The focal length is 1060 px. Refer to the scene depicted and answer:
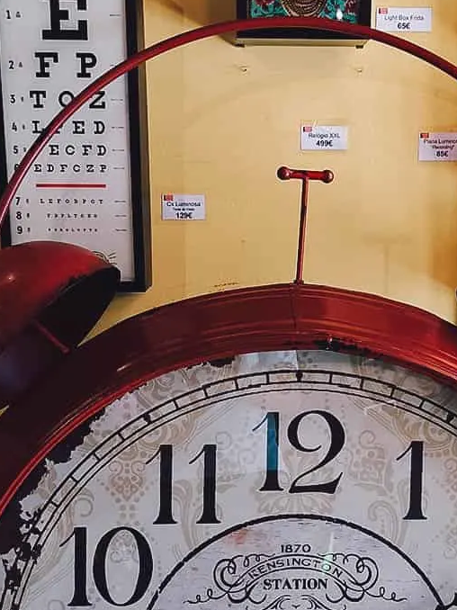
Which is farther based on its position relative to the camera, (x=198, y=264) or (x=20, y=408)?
(x=198, y=264)

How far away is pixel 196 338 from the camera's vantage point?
1281mm

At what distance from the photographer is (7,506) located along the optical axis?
4.22 feet

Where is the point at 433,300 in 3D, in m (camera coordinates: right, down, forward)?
(0.37, -0.01, 1.89)

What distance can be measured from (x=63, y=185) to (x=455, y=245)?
2.27ft

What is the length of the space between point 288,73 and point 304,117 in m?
0.08

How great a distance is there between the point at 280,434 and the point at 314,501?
98 millimetres

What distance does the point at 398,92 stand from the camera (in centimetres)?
186

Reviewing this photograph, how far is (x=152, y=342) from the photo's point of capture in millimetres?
1311

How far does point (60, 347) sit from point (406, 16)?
0.88 m

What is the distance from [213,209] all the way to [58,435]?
72 centimetres

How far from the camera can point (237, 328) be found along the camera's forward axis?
1.28 meters

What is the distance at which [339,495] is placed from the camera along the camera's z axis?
4.33 feet

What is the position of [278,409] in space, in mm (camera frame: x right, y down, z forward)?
(62, 131, 1310)

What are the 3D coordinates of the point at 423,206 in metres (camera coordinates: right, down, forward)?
(0.34, -0.17, 1.88)

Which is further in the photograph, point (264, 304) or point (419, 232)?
point (419, 232)

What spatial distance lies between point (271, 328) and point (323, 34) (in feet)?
2.38

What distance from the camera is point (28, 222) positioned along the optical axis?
183 centimetres

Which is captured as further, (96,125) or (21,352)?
(96,125)

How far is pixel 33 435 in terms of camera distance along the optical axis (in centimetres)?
131

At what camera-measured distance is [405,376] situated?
1.30 m
